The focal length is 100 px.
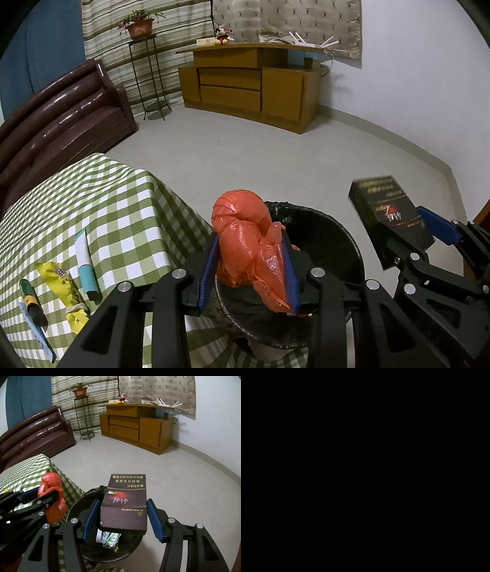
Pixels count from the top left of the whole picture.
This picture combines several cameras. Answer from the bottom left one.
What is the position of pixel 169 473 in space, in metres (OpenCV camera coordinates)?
(0.560, -0.012, 1.062)

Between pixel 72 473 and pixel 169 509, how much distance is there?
1.125m

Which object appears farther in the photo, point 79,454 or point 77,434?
point 77,434

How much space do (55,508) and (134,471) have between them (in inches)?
40.79

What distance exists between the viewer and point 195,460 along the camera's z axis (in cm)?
124.1

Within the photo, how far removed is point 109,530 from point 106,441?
1.868 m

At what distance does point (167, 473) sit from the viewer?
1.065m

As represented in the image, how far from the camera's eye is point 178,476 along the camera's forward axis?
100.4 cm

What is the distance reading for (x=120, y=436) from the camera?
1.697 meters

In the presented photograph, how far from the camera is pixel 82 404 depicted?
1639mm

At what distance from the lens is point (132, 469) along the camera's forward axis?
3.783ft

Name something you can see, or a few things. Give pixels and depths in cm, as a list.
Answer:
- dark cigarette carton (125, 501): 11.3 cm

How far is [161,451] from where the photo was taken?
136.4 centimetres

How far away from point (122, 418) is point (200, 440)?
50.31 inches

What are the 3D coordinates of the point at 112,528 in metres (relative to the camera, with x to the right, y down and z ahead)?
(-0.008, 0.054, 0.091)

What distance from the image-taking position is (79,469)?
123.7cm

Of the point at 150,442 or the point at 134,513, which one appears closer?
the point at 134,513

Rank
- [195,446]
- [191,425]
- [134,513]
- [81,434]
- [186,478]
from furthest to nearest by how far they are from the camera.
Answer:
[81,434], [195,446], [191,425], [186,478], [134,513]
